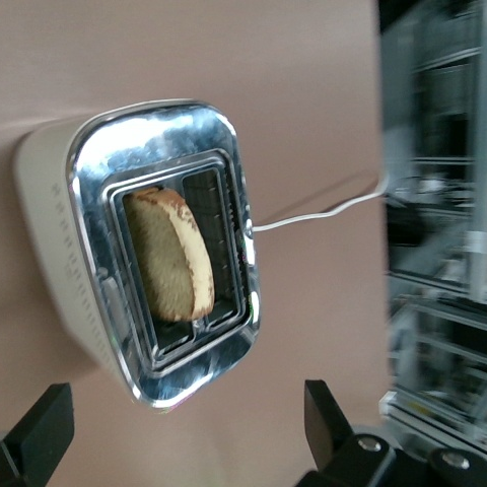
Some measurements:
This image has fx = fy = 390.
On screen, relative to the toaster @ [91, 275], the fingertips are lower.
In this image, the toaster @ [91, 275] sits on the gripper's left.
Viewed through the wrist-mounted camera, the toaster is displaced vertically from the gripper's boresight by 2.5 cm up.
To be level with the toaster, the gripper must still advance 11.6 cm.
